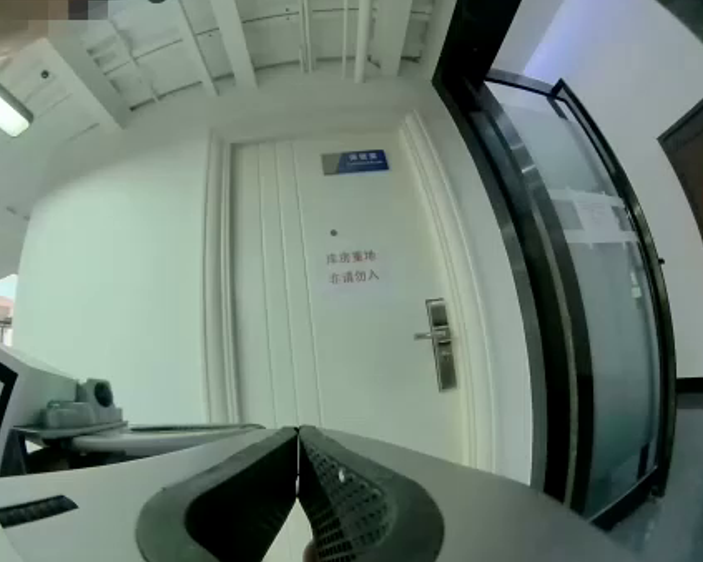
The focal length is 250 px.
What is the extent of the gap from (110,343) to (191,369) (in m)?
0.399

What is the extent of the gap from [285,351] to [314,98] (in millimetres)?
1243

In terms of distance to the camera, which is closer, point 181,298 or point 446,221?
point 181,298

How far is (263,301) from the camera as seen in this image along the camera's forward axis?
0.840 m

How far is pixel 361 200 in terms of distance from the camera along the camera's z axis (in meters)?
1.021

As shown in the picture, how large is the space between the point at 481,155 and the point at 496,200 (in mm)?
243

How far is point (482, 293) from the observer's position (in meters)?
0.912

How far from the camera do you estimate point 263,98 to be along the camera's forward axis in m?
1.136

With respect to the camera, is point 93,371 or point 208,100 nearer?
point 93,371

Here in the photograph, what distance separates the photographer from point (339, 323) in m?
0.855

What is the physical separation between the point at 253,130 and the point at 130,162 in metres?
0.682

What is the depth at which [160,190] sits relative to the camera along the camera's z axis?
898 millimetres

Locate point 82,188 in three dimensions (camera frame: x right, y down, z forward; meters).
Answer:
(-1.427, -0.576, 0.857)

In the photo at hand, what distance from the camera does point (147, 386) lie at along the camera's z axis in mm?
655

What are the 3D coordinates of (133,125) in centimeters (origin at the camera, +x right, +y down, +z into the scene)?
(-121.7, -98.9, 102.3)

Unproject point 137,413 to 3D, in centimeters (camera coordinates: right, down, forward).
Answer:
(-75.9, 47.8, 61.6)

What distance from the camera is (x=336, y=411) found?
0.763 m

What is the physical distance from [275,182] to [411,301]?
727 mm

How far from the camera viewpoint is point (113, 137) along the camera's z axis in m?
0.987

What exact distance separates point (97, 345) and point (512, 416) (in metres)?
1.640

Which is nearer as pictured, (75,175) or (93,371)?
(93,371)
